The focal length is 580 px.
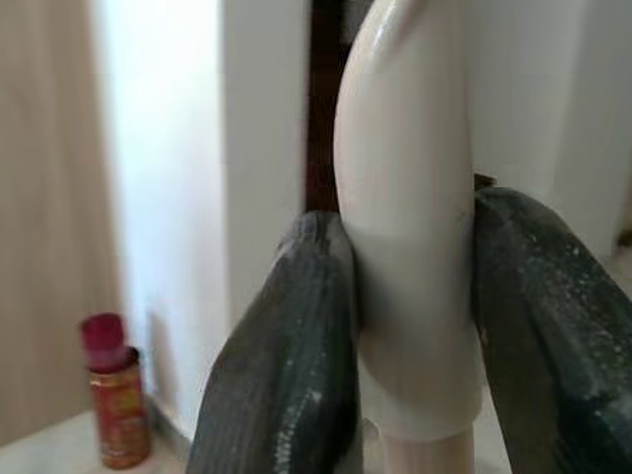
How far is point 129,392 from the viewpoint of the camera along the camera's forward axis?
3.587ft

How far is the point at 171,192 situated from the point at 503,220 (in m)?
0.940

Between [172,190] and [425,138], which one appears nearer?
[425,138]

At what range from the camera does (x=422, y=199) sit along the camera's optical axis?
0.080 metres

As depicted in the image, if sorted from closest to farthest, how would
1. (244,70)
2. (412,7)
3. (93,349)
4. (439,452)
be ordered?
1. (412,7)
2. (439,452)
3. (244,70)
4. (93,349)

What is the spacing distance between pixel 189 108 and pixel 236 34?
150 millimetres

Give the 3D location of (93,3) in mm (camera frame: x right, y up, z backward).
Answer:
(-391, 411, -1015)

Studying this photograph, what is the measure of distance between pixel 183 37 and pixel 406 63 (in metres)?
0.859

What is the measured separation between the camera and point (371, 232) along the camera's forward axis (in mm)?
83

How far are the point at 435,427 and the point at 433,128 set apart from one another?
0.049m

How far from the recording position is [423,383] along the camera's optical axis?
0.091 m

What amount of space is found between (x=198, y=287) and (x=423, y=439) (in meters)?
0.908

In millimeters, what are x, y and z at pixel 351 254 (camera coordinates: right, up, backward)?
(5, -2, -83)

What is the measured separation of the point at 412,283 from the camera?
0.276ft

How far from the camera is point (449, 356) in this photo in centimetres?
9.0

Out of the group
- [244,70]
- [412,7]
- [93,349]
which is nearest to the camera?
[412,7]

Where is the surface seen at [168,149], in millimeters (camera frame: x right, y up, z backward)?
(-241, 145, -949)

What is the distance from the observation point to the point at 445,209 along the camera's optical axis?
0.081m

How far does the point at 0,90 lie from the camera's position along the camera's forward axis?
972 millimetres

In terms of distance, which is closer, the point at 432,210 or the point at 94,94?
the point at 432,210

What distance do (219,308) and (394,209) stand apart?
883mm

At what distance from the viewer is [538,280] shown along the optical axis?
0.209 feet

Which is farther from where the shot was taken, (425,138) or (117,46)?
(117,46)
